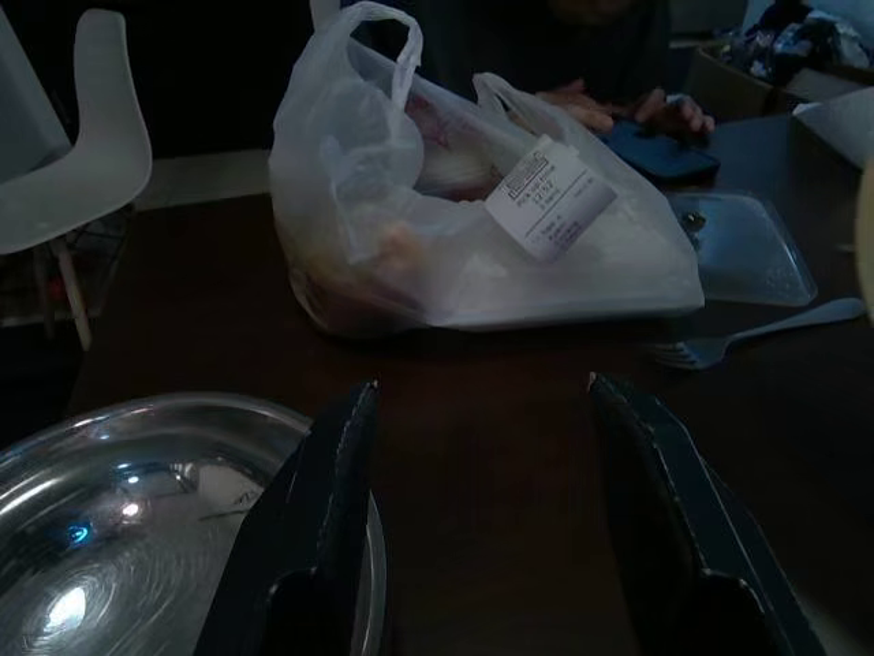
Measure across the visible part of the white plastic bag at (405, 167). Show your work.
Physical size ≈ 21.5 cm
Edge pixels: (270, 180), (605, 148)
Size in pixels = √((605 - 270)² + (180 - 148)²) = 337 px
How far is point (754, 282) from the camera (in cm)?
39.5
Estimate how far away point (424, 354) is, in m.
0.352
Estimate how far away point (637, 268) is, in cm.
33.5
